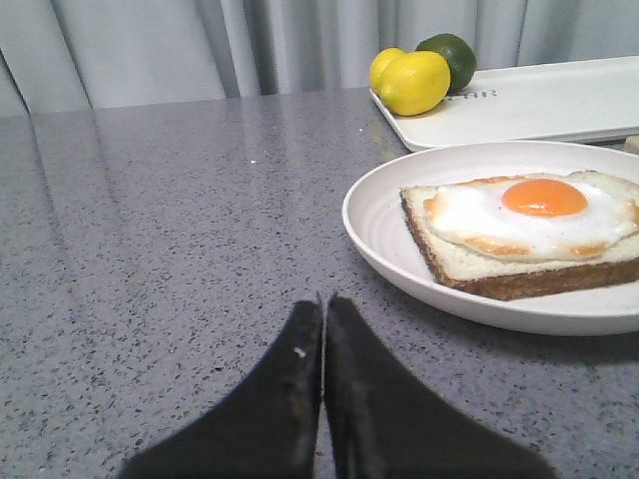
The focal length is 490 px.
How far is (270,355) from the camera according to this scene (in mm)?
93

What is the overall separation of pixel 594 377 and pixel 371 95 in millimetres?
496

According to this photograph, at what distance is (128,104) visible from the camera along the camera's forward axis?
67.3cm

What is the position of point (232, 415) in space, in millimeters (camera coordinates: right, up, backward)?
(-12, -25, -70)

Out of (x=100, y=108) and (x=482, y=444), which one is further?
(x=100, y=108)

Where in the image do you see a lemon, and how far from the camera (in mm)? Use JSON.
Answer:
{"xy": [412, 82], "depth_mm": 487}

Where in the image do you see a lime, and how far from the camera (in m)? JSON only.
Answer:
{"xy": [450, 55], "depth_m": 0.543}

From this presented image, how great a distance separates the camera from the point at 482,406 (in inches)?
7.25

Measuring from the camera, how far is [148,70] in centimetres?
65.1

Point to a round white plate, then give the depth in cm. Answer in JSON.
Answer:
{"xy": [384, 233], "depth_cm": 29.2}

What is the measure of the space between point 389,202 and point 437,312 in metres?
0.103

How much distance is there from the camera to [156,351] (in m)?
0.227

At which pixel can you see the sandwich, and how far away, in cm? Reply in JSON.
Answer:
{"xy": [531, 229], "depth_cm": 24.3}

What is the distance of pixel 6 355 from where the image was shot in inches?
9.28

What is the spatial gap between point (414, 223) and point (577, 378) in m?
0.115

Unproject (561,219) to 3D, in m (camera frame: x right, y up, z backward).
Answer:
(0.122, 0.010, -0.249)

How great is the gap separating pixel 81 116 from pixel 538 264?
0.624m

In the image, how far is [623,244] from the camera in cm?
23.6

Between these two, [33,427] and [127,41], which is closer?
[33,427]

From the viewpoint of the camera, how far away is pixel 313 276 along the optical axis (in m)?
0.270

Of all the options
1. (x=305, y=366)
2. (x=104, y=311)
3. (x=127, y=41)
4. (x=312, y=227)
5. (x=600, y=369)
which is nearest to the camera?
(x=305, y=366)

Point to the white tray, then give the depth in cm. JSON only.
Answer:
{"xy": [561, 99], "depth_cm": 53.3}
